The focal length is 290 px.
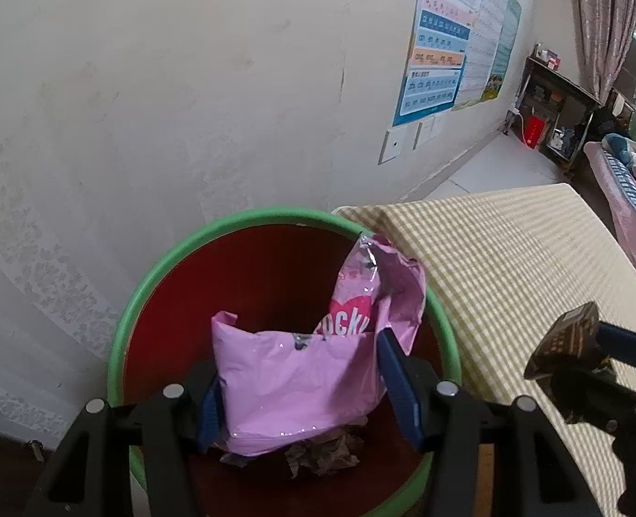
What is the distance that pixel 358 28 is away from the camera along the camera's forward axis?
32.7 centimetres

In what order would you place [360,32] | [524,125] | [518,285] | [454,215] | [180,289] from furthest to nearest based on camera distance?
[524,125] → [360,32] → [454,215] → [518,285] → [180,289]

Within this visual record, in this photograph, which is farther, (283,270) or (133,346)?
(283,270)

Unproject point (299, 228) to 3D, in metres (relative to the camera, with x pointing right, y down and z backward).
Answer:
(-0.016, -0.025, -0.240)

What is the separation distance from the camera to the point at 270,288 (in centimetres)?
28.9

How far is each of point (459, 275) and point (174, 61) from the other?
347mm

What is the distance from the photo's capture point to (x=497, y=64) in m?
0.874

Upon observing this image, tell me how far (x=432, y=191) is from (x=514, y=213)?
2.769 ft

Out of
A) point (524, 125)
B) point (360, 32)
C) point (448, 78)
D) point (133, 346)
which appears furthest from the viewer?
point (524, 125)

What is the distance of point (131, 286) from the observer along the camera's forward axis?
12.88 inches

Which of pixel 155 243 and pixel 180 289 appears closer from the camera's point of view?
pixel 180 289

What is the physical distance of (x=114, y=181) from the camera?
0.233 metres

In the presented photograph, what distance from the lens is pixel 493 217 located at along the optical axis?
1.035 feet

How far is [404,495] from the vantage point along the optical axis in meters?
0.109

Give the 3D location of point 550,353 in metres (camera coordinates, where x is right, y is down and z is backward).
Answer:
(0.102, 0.041, -0.088)

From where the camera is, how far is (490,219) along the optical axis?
1.019 ft

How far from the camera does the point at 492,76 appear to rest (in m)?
0.919

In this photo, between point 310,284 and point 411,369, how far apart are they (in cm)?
19.7

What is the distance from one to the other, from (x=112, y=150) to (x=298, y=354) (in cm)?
26.7

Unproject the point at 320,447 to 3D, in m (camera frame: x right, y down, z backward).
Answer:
(0.003, 0.196, -0.248)

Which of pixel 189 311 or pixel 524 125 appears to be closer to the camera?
pixel 189 311

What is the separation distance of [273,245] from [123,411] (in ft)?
0.643

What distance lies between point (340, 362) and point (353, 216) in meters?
0.243
